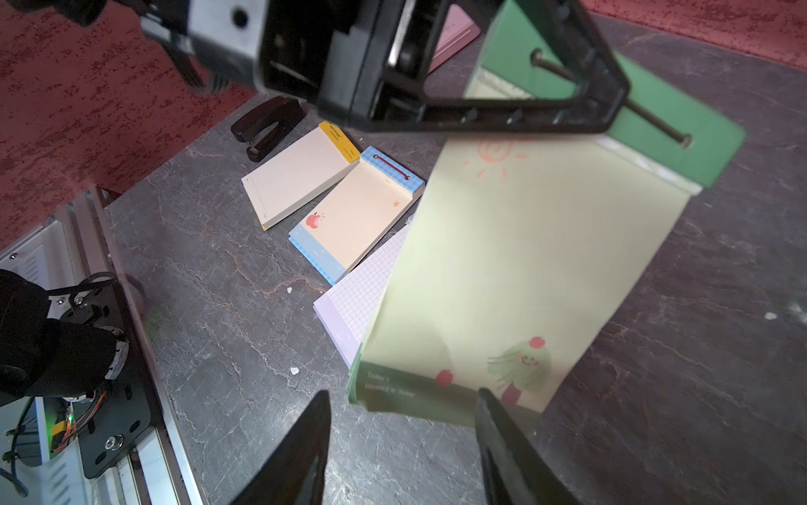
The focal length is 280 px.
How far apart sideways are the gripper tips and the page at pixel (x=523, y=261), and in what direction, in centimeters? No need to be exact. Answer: Approximately 5 cm to the right.
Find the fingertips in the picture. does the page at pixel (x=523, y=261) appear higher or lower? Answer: In the picture, the page at pixel (x=523, y=261) appears higher than the fingertips.
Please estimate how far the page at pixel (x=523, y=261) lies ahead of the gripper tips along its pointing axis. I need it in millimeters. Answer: Something like 33 mm.
